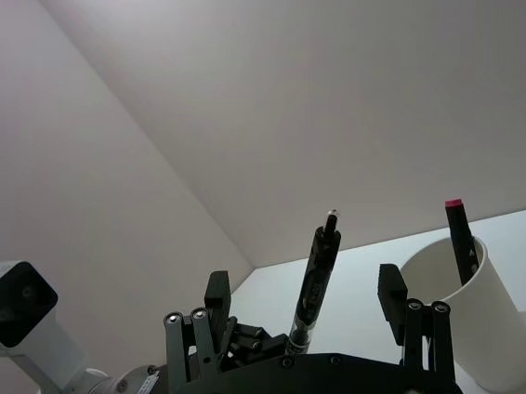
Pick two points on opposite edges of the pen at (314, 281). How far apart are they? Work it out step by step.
True size ~ 1.2 cm
Edge pixels: (303, 279), (327, 285)
Size in the image = sqrt((327 - 303)**2 + (285 - 279)**2) = 25 px
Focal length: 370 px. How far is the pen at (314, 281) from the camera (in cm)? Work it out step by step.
Distance from the camera = focal length * true size / size in the image = 370 * 1.2 / 25 = 17.8 cm
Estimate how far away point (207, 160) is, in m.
0.87
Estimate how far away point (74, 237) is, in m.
0.76
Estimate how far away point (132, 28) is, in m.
0.74
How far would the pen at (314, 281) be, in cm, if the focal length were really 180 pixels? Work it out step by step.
Distance from the camera = focal length * true size / size in the image = 180 * 1.2 / 25 = 8.6 cm
